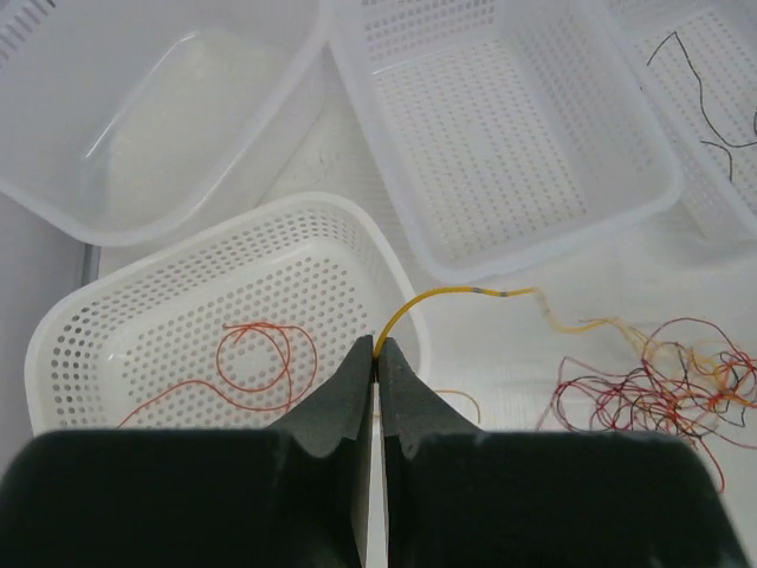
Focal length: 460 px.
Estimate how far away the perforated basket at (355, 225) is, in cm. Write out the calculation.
Actual span ≈ 36.2 cm
Opposite edges: (31, 421), (395, 255)
Span in pixels = √((395 − 31)² + (421 − 255)²) = 400 px
Distance = focal length × actual span ÷ span in pixels = 460 × 36.2 ÷ 400 = 41.6 cm
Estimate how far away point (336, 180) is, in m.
0.553
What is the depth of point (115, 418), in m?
0.490
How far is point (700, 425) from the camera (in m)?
0.462
